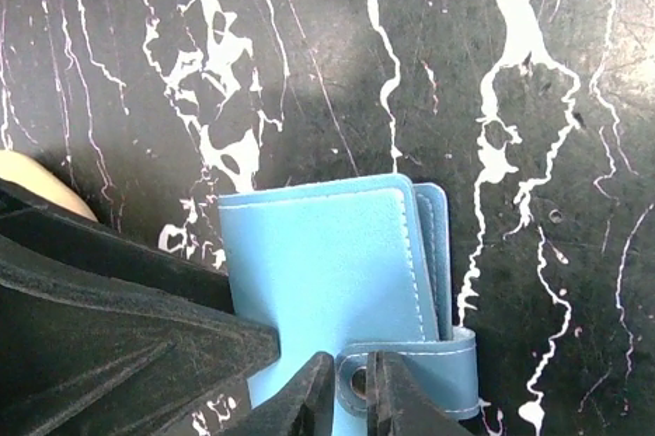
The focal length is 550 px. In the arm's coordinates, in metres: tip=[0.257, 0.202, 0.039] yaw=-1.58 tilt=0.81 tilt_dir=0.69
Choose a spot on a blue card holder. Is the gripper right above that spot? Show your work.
Blue card holder: pixel (340, 264)
Where the gripper would land: (364, 352)
Offset right in the picture ≈ -0.008 m
Offset up in the picture ≈ 0.024 m
Picture right, in the arm's axes = (cos(yaw), sin(yaw)) = (cos(-1.58), sin(-1.58)) = (-0.009, -1.000)
Picture up, in the arm's axes = (-sin(yaw), cos(yaw)) = (1.000, -0.009)
Move = offset right × picture right + offset up × picture up = -0.008 × (-0.009, -1.000) + 0.024 × (1.000, -0.009) = (0.024, 0.008) m
New position = tip + move = (0.257, 0.202) + (0.024, 0.008) = (0.281, 0.210) m
Distance to move = √(0.024² + 0.008²) = 0.025 m
Lined up (within 0.02 m)? 0.025 ≥ 0.02, so no
